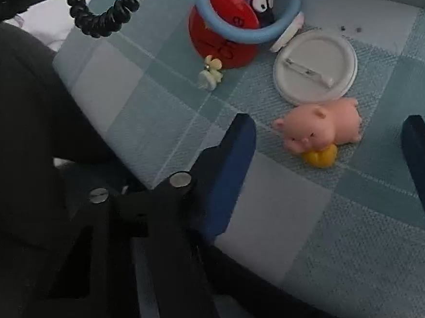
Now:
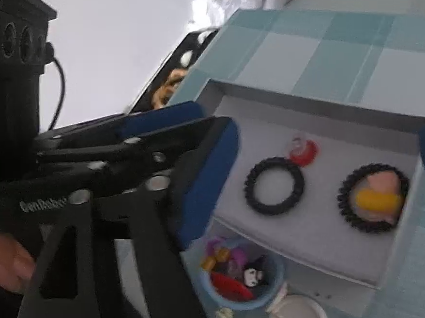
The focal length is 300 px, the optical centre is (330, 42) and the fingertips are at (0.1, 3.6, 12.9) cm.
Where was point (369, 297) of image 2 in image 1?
[413, 21]
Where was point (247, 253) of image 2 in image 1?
out of view
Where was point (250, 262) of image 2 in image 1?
out of view
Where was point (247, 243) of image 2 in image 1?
out of view
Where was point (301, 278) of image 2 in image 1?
[322, 9]
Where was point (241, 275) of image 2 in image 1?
out of view
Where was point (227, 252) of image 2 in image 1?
out of view
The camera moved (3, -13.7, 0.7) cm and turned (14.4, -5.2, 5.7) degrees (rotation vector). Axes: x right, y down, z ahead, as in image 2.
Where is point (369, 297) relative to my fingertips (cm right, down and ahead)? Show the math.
Match in image 1: (413, 21)
Lens distortion: too large to triangulate
Depth by eye ≈ 13.4 cm
Right of the camera ≈ 2.4 cm
Down from the camera ≈ 16.0 cm
From the fingertips = (right, down, depth) - fingertips = (2.4, 16.0, 13.4) - (0.1, 3.6, 12.9) = (2.3, 12.4, 0.5) cm
Between the fingers? no
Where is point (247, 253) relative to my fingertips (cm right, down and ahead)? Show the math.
Match in image 1: out of view, so can't triangulate
Depth by eye ≈ 16.3 cm
Right of the camera ≈ -5.7 cm
Down from the camera ≈ 14.6 cm
From the fingertips = (right, down, depth) - fingertips = (-5.7, 14.6, 16.3) - (0.1, 3.6, 12.9) = (-5.8, 11.0, 3.4) cm
Between the fingers? no
